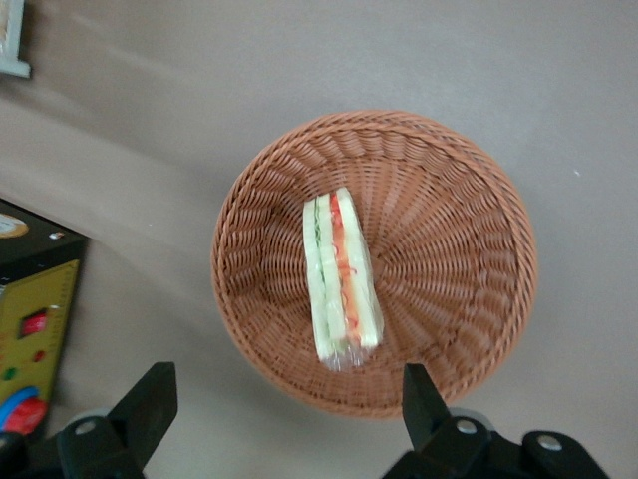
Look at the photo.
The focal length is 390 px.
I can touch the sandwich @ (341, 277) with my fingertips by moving 2.9 cm right, 0.1 cm up and 14.9 cm forward.
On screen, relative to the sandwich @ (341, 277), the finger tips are lower.
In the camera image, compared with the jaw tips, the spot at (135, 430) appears lower.
